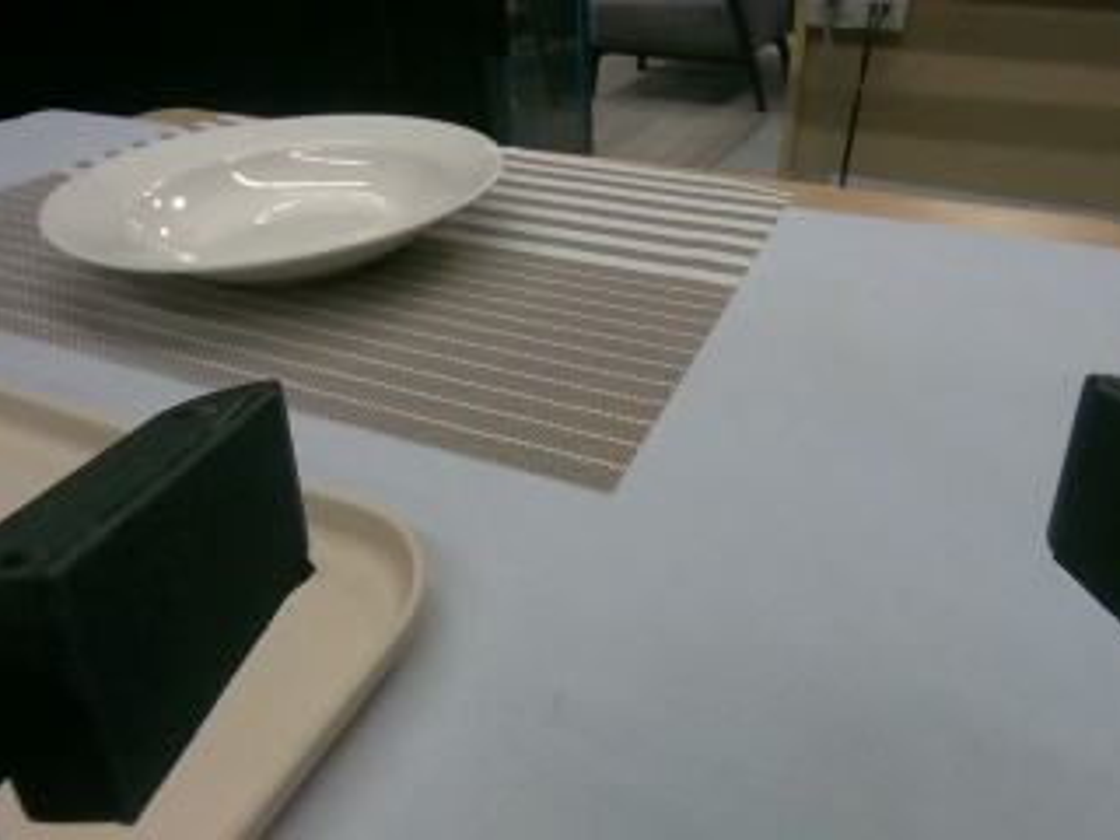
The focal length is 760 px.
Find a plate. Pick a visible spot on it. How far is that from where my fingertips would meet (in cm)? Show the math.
Where the fingertips would meet: pixel (681, 464), depth ≈ 11.2 cm
Plate: pixel (281, 201), depth ≈ 42.1 cm
Forward = object depth - fingertip depth = 42.1 - 11.2 = 30.9 cm
Right of the fingertips ≈ -19.8 cm
Down from the fingertips ≈ -12.8 cm
Distance = √(forward² + right² + down²) = √(30.9² + (-19.8)² + (-12.8)²) = 38.9 cm
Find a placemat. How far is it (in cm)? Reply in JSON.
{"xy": [502, 344], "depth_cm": 31.3}
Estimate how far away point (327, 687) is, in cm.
18.0
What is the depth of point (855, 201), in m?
0.472
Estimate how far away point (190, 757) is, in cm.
16.5
